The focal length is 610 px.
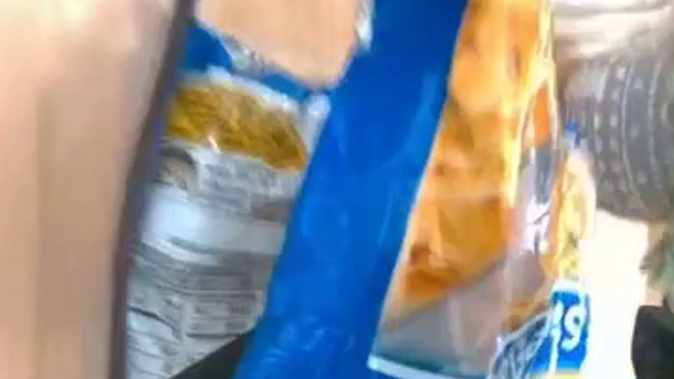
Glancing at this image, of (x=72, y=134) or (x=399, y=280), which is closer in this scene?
(x=399, y=280)

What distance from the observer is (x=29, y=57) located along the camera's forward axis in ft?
0.49

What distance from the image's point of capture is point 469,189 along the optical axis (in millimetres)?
76

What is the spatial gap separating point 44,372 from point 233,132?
74mm

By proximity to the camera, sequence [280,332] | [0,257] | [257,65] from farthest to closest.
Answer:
[257,65] > [0,257] > [280,332]

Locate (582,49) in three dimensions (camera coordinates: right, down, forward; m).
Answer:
(0.104, -0.059, 0.257)

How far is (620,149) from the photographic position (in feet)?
0.78

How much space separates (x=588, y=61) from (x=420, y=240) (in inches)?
8.33

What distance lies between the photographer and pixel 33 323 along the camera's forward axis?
14.9 cm

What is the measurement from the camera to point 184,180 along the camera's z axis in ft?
0.53

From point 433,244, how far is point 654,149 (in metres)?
0.18

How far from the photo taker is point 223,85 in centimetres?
16.8

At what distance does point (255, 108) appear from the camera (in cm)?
16.9

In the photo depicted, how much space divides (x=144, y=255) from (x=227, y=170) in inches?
1.17

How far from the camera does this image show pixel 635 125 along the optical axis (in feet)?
0.76

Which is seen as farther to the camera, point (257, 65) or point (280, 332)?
point (257, 65)

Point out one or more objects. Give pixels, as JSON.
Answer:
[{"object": "blue packet", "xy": [418, 229]}]

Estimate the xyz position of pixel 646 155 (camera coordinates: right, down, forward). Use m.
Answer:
(0.119, -0.013, 0.226)
